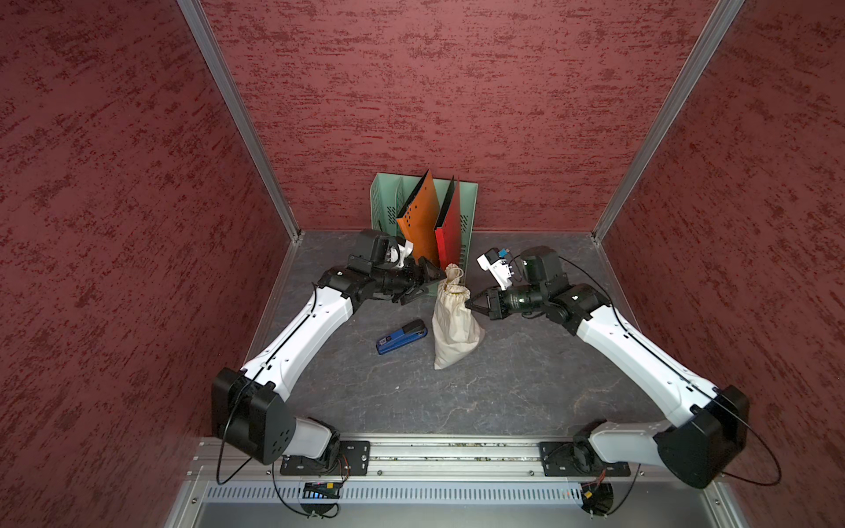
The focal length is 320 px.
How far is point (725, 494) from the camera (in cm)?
72.8
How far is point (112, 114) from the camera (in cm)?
55.7
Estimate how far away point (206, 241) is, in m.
0.790
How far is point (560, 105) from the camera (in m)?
0.892
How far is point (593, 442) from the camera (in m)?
0.637
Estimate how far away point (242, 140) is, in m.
0.940
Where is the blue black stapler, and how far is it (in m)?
(415, 330), 0.940 m
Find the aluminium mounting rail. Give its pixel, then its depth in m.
(385, 458), 0.770 m
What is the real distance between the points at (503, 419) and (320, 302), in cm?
58.0
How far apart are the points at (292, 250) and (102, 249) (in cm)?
69.8
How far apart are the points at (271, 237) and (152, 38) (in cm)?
59.8
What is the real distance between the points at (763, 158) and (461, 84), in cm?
68.2
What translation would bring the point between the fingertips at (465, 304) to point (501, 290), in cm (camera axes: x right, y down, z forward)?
6.5, -4.0, -7.3
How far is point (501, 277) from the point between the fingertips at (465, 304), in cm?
11.0
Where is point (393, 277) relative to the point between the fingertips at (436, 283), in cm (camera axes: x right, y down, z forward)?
-9.0, -1.8, -9.9
